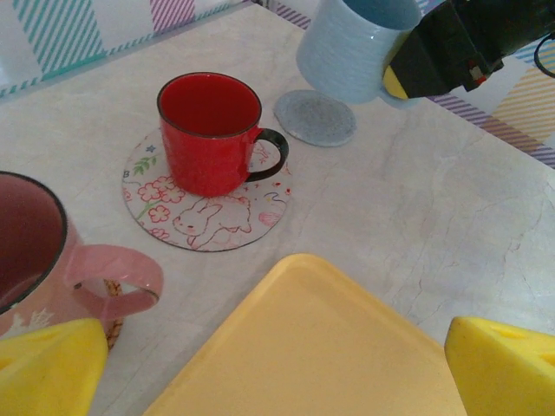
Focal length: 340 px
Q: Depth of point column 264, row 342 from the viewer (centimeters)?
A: 26.6 cm
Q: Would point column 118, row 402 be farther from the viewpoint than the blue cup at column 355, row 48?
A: no
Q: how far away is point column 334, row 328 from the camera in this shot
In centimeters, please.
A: 28.3 cm
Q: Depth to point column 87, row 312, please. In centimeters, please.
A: 19.7 cm
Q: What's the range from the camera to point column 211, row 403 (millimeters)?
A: 236 mm
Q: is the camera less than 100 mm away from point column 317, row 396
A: no
